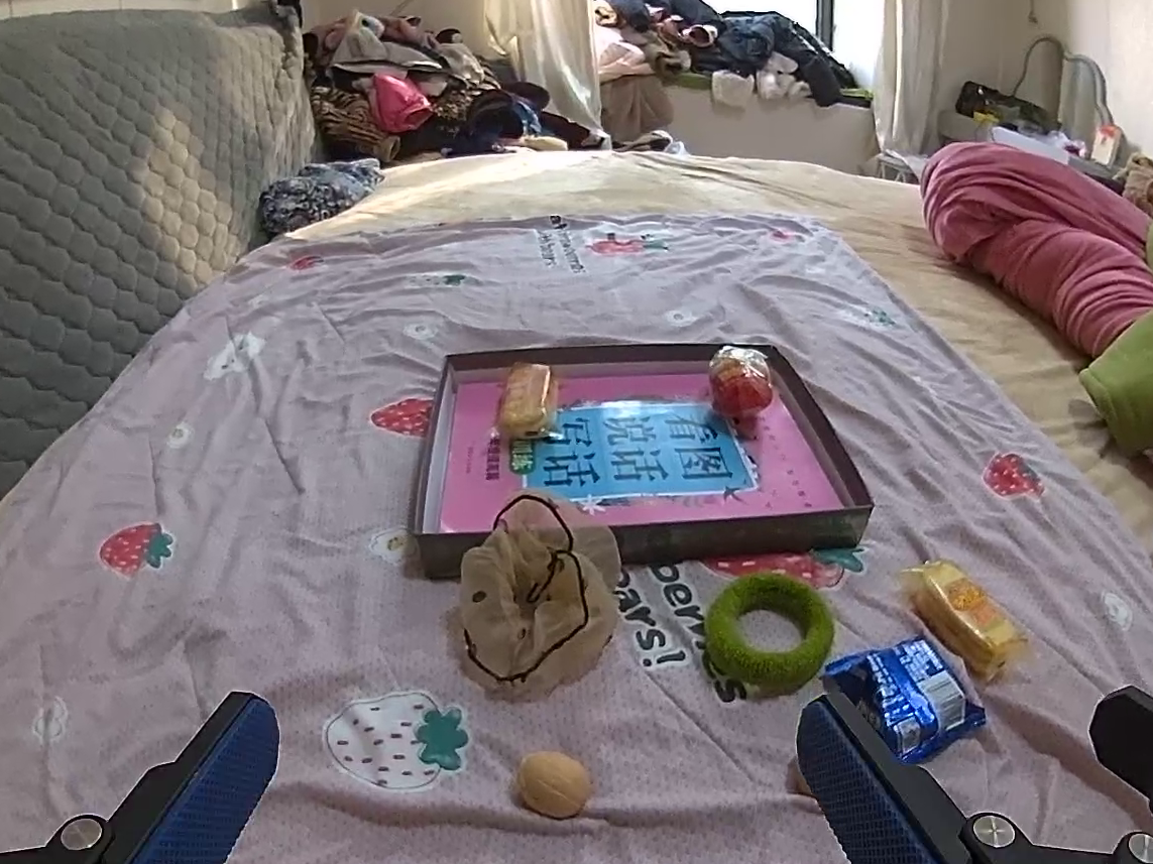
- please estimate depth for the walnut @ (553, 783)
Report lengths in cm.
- Roughly 26.1 cm.
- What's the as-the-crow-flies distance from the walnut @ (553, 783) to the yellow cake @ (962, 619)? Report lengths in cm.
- Roughly 24.9 cm.
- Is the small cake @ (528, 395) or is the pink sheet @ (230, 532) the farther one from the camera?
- The small cake.
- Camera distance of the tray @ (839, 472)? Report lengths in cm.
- Roughly 42.6 cm.
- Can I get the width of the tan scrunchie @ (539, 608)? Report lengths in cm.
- Roughly 8.6 cm.
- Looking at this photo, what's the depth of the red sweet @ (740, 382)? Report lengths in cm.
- Roughly 46.5 cm.
